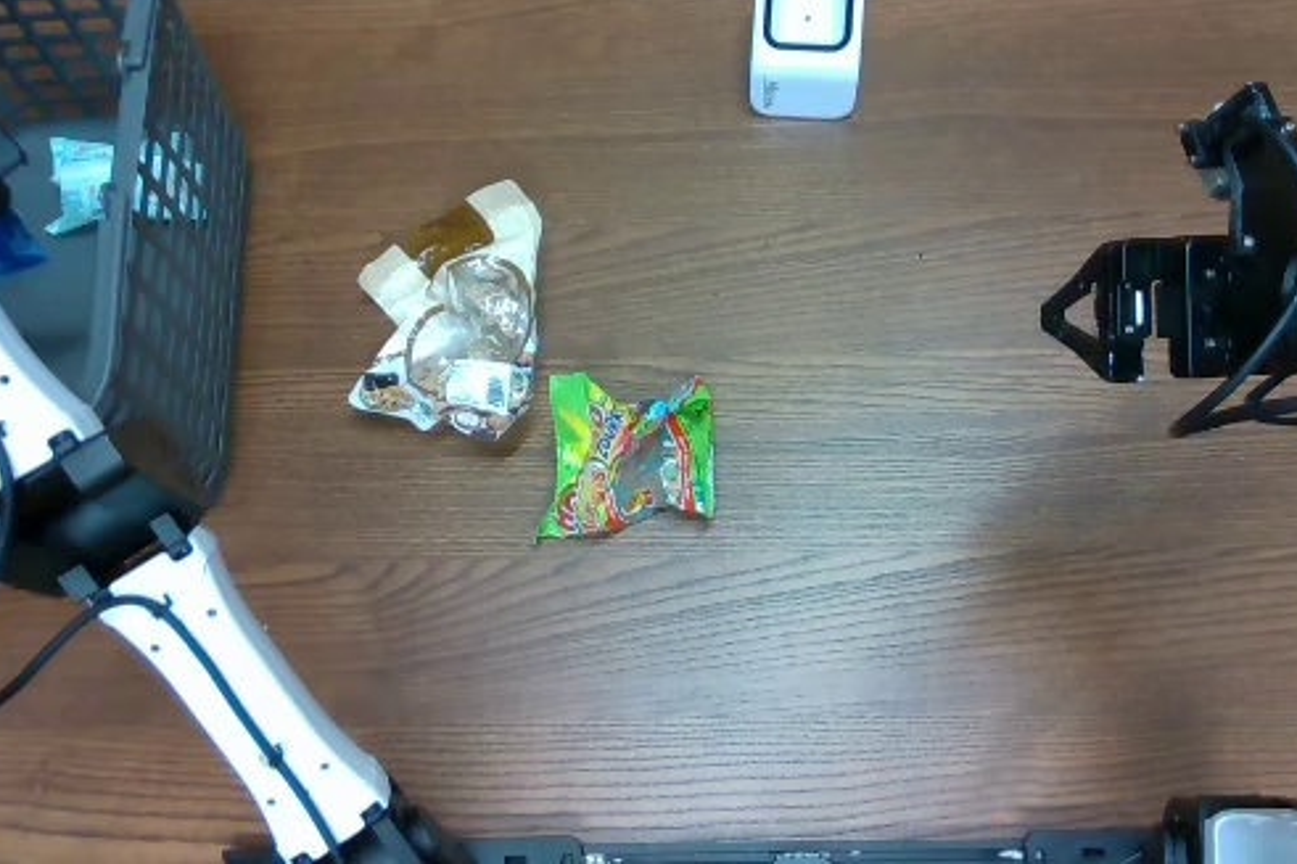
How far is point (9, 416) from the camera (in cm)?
56.7
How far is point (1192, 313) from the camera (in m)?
0.555
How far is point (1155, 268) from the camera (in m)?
0.569
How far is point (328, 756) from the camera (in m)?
0.681
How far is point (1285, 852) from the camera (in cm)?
58.7
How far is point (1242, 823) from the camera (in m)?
0.642
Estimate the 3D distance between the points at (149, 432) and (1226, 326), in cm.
54.5
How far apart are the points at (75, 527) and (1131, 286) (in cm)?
54.5
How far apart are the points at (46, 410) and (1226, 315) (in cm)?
55.6
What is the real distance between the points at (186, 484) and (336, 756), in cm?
17.8
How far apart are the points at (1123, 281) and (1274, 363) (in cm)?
7.8
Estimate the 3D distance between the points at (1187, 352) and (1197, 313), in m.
0.019
